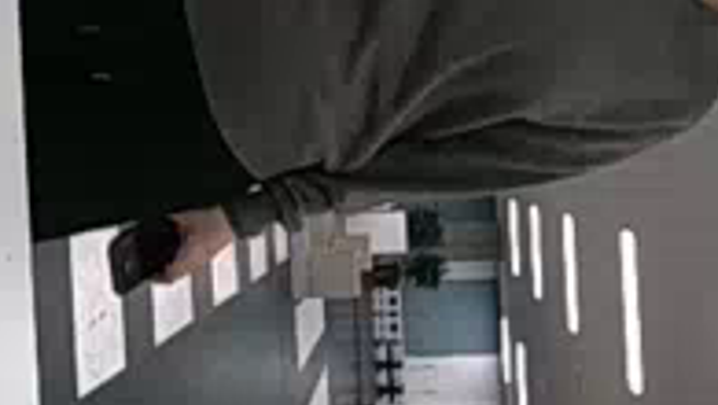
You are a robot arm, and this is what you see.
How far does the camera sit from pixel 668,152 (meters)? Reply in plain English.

The depth of pixel 668,152 is 5.361 m.

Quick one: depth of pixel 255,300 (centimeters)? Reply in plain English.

The camera is separated from pixel 255,300 by 514.4 cm.

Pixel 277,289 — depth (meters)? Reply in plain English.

Pixel 277,289 has a depth from the camera of 5.996 m.

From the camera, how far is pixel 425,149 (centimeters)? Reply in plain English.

The distance from the camera to pixel 425,149 is 90.5 cm.

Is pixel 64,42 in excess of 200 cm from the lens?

Nope.

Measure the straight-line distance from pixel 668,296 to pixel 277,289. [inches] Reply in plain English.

The distance of pixel 668,296 from pixel 277,289 is about 105.7 in.

